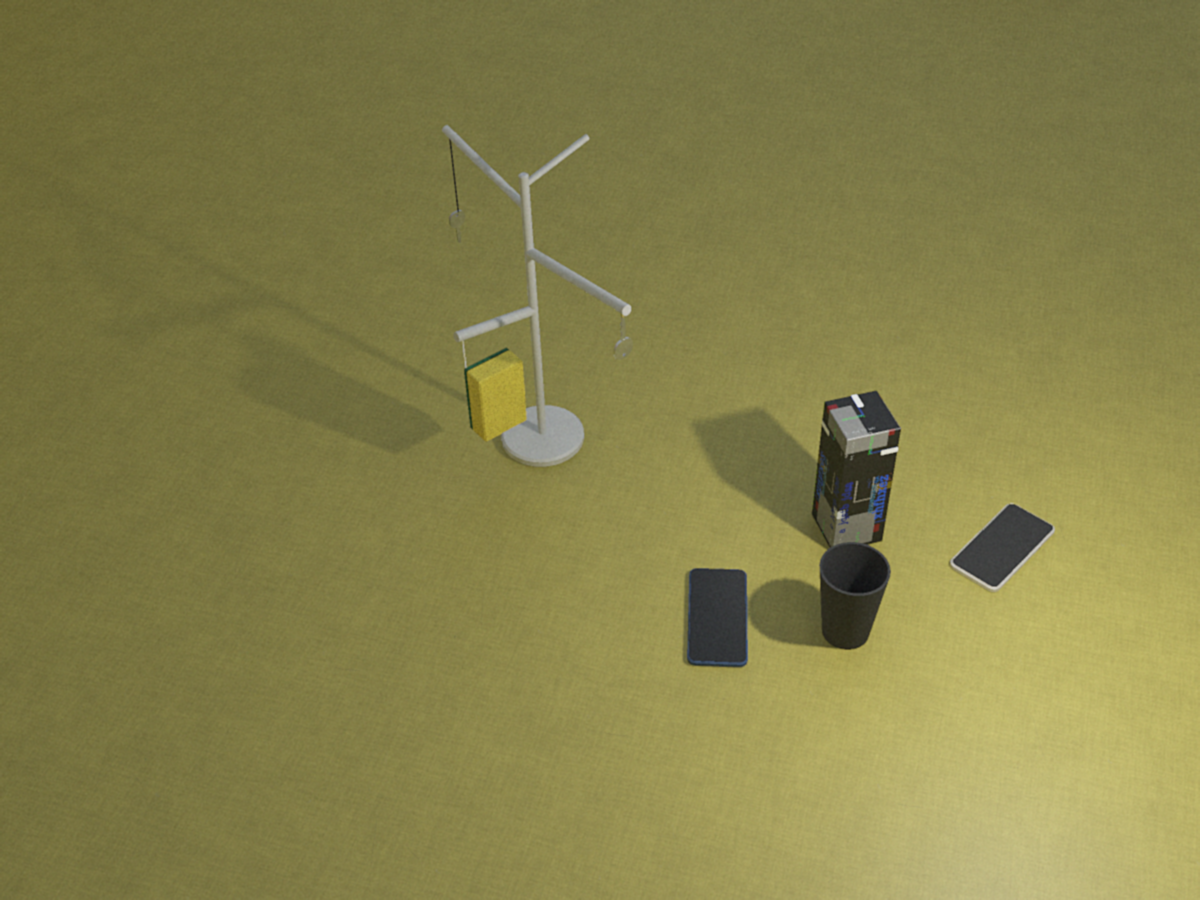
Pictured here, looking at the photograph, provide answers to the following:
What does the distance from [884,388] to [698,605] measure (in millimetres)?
480

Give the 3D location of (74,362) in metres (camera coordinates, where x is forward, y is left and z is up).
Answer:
(2.082, 0.764, 0.127)

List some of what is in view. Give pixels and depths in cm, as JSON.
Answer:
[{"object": "phone", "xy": [717, 618], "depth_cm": 170.1}, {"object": "sponge", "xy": [495, 394], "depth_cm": 177.1}]

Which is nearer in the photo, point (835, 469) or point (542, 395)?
point (835, 469)

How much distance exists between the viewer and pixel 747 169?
2396 millimetres

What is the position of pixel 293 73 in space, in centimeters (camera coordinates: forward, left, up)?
(266.3, 57.0, 70.0)

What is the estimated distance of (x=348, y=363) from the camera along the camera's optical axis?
2.065 m

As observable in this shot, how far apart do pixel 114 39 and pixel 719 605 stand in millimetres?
1806

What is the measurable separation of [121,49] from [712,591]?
5.701 feet

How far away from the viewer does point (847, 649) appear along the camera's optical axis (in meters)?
1.672

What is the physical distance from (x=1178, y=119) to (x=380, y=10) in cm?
150.7

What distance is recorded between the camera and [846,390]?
6.548 ft

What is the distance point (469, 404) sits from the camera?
179.7 centimetres

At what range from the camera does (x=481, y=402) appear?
1765 mm

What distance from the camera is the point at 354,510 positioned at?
185.4 centimetres

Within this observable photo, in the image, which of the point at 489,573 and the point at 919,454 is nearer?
the point at 489,573

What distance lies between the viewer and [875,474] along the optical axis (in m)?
1.700
